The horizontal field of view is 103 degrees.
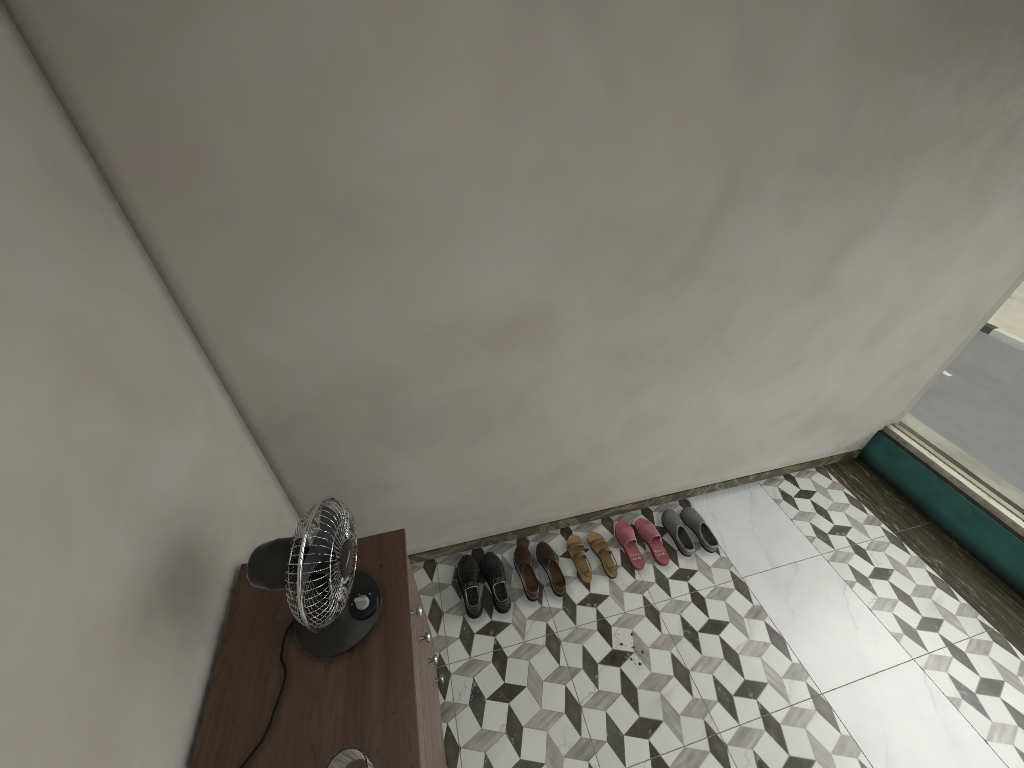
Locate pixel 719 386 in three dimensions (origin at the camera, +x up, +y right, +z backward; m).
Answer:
(-0.011, 0.945, -1.853)

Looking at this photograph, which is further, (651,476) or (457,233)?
(651,476)

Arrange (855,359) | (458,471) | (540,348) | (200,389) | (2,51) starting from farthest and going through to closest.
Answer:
(855,359) → (458,471) → (540,348) → (200,389) → (2,51)

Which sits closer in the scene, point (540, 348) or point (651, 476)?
point (540, 348)

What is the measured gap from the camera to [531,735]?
159.4cm

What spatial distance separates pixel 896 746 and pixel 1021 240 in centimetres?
215.5

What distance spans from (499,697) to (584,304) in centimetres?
162.5

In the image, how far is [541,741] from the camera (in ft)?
5.19

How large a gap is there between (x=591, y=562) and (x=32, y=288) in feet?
7.17

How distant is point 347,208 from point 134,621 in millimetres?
960

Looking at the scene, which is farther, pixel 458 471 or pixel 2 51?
pixel 458 471

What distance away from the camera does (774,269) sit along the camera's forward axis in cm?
149.7

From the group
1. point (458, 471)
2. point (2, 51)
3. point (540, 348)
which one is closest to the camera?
point (2, 51)

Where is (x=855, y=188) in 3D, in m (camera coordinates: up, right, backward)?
(0.656, 1.152, -1.365)

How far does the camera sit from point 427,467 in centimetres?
168.9

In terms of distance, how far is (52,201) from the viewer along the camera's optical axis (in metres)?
0.72

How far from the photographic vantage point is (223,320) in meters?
1.10

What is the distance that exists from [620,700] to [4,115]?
238.7cm

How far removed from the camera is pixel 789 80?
3.581 ft

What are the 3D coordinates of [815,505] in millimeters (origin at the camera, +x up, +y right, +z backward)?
(-721, 1802, -2415)

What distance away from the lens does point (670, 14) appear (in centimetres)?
93.3

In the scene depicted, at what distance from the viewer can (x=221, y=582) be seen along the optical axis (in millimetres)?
1054

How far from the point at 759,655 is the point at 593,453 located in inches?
44.97
